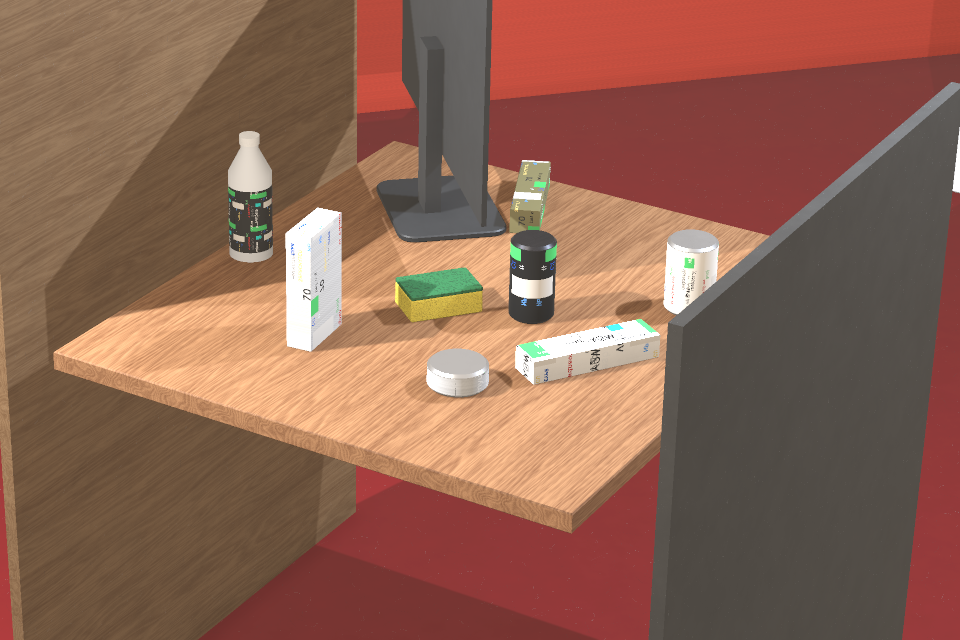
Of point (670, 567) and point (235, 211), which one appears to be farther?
point (235, 211)

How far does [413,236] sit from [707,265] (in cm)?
49.1

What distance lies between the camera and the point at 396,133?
6.351m

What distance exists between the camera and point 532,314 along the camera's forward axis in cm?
381.1

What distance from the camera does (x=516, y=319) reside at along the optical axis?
382.3 centimetres

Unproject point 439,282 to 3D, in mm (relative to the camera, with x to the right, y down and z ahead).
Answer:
(-58, -54, 3844)

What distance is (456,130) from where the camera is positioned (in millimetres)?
3979

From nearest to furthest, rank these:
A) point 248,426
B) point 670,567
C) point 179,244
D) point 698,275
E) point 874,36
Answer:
point 670,567 < point 248,426 < point 698,275 < point 179,244 < point 874,36

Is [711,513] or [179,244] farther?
[179,244]

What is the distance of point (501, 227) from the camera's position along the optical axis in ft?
13.419

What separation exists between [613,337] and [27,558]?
0.935m

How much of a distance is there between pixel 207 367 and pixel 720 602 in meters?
0.778

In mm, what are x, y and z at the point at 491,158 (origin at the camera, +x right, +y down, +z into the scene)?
(27, -377, 6230)

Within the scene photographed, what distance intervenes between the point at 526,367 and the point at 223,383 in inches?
16.35

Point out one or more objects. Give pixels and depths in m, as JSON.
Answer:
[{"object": "monitor", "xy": [446, 123], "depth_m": 4.046}, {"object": "box", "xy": [587, 351], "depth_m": 3.676}]

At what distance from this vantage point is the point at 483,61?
3762 millimetres

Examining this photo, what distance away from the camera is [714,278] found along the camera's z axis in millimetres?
3840

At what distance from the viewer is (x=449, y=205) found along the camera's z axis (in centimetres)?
415.9
